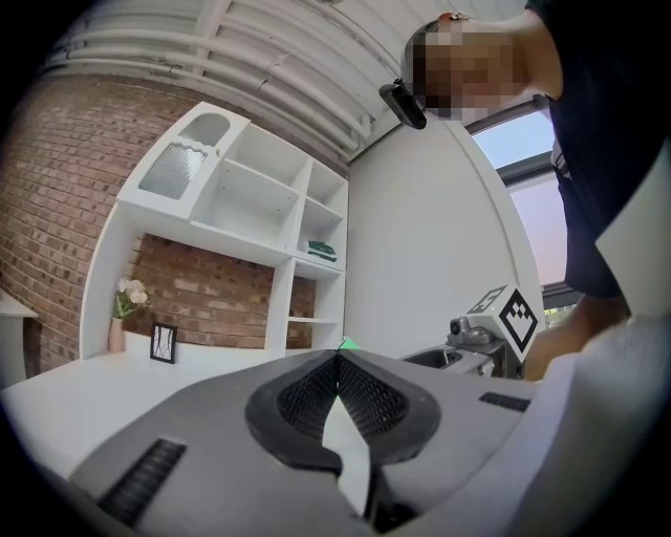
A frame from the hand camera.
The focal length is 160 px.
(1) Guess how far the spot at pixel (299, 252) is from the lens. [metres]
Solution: 0.694 m
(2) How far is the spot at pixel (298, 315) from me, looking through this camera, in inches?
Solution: 37.8 in
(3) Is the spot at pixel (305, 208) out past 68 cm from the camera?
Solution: yes
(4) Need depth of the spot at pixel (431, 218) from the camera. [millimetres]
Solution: 868 mm
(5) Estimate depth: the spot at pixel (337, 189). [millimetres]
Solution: 1105 mm
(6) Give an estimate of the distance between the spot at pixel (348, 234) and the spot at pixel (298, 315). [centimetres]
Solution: 84.7 cm
